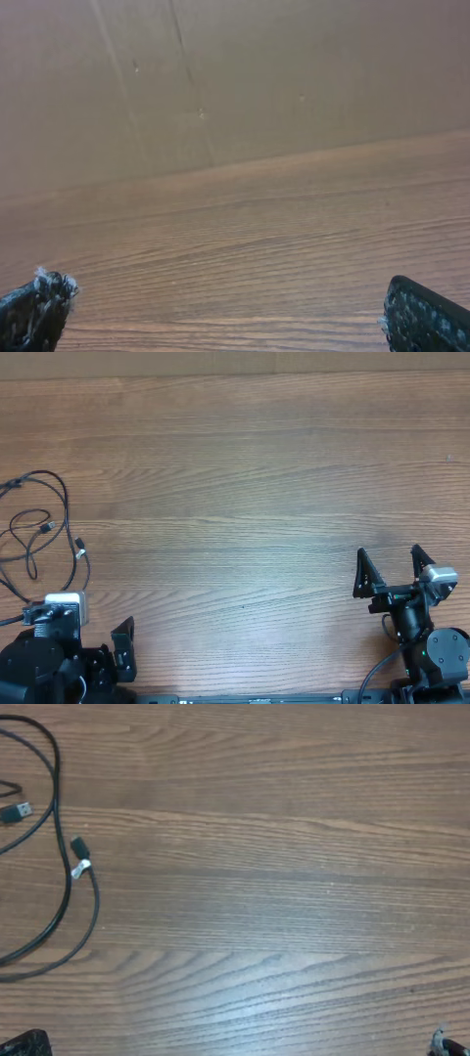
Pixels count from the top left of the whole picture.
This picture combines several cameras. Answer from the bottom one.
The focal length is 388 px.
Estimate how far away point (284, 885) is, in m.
0.415
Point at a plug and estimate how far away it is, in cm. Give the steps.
Position in the image: (13, 812)
Endpoints: (0, 818), (31, 807)
Size in the image = sqrt((31 - 0)^2 + (818 - 807)^2) = 33 px
Actual size: about 3.2 cm
Depth = focal length * actual size / size in the image = 388 * 3.2 / 33 = 37.6 cm
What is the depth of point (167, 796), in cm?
43.8
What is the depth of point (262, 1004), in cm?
36.9
